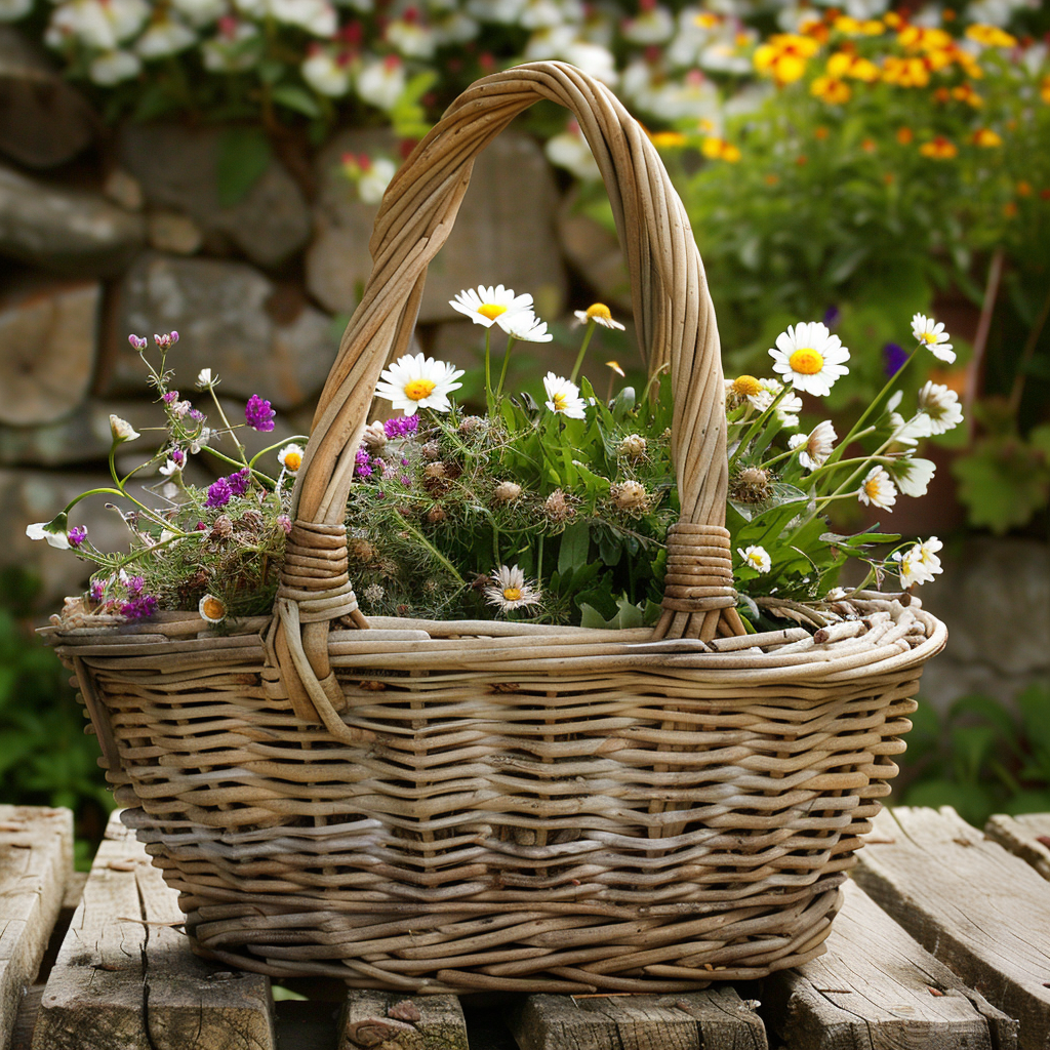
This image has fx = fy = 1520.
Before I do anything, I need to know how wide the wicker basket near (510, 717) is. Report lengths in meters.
about 0.372 meters
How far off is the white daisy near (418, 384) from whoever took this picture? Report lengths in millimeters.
about 705 millimeters
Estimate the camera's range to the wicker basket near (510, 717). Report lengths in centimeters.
about 65.9 centimeters
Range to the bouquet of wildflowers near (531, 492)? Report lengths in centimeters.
about 71.4 centimeters
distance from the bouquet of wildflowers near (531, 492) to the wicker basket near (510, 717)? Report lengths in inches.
about 4.5 inches
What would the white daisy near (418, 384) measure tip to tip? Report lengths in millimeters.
about 40 millimeters
